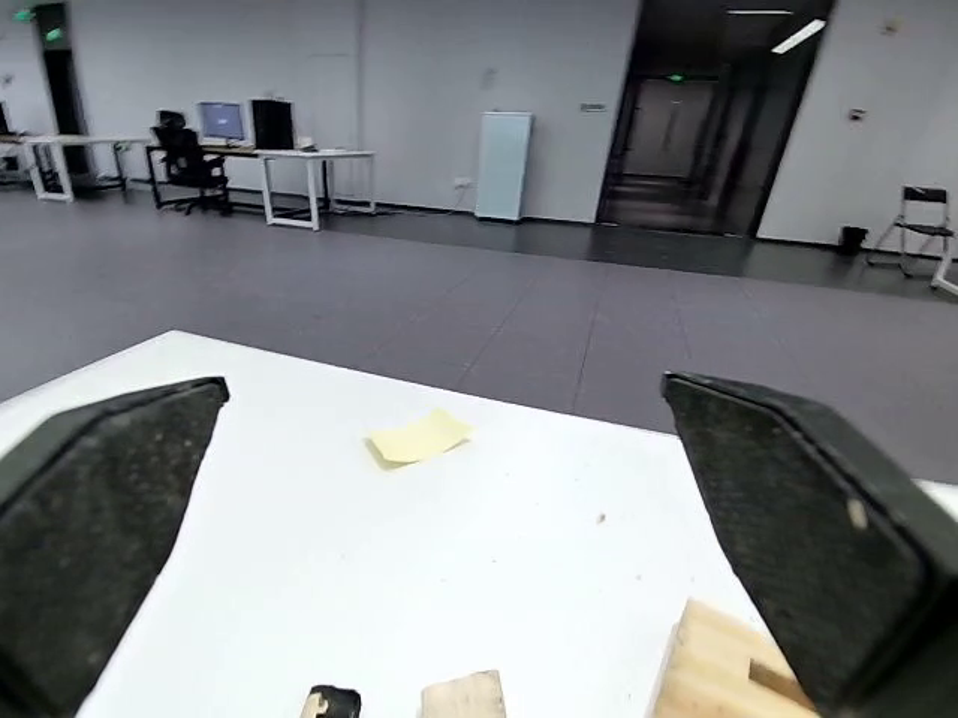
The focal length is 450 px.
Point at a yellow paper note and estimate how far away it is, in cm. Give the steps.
Location: (421, 439)
Edge pixels: (380, 453), (463, 423)
Apparent size = √((463 - 380)² + (453 - 423)²) = 88 px
True size ≈ 8.7 cm
Depth = focal length · true size / apparent size = 450 · 8.7 / 88 = 44.5 cm
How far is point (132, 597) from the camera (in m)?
0.070
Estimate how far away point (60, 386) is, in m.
0.476
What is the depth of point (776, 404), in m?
0.065
